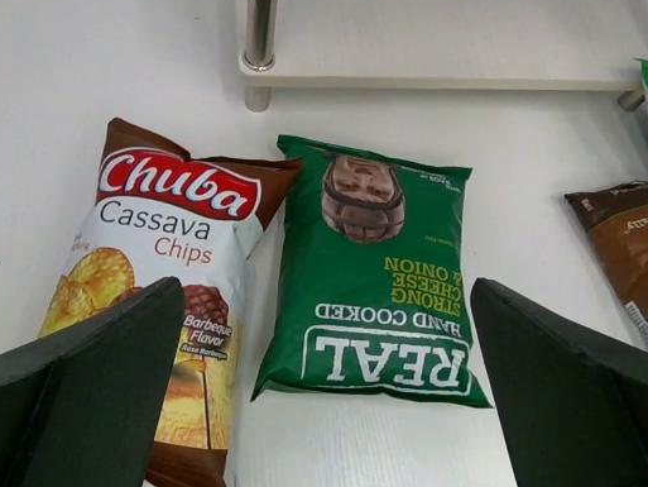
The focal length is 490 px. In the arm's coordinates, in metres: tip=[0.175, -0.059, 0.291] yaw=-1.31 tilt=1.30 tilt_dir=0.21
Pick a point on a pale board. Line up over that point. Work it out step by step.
Pale board: at (377, 13)
Where the gripper would land: (279, 388)
Gap right in the picture ≈ 0.079 m
Gap up in the picture ≈ 0.372 m
Picture right, in the arm's axes = (cos(yaw), sin(yaw)) = (cos(-1.31), sin(-1.31)) = (0.258, -0.966)
Picture up, in the arm's axes = (-sin(yaw), cos(yaw)) = (0.966, 0.258)
Move = gap right × picture right + gap up × picture up = 0.079 × (0.258, -0.966) + 0.372 × (0.966, 0.258) = (0.380, 0.020) m
Goal = tip + move = (0.175, -0.059) + (0.380, 0.020) = (0.555, -0.039) m
Length of the move = √(0.380² + 0.020²) = 0.381 m
Lined up to begin with (within 0.02 m)? 0.381 ≥ 0.02, so no
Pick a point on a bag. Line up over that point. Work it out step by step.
Bag: at (370, 314)
Where the gripper would land: (279, 388)
Gap right in the picture ≈ 0.064 m
Gap up in the picture ≈ 0.053 m
Picture right, in the arm's axes = (cos(yaw), sin(yaw)) = (cos(-1.31), sin(-1.31)) = (0.258, -0.966)
Picture up, in the arm's axes = (-sin(yaw), cos(yaw)) = (0.966, 0.258)
Move = gap right × picture right + gap up × picture up = 0.064 × (0.258, -0.966) + 0.053 × (0.966, 0.258) = (0.068, -0.048) m
Goal = tip + move = (0.175, -0.059) + (0.068, -0.048) = (0.243, -0.107) m
Length of the move = √(0.068² + (-0.048)²) = 0.083 m
Lined up to begin with (within 0.02 m)? 0.083 ≥ 0.02, so no
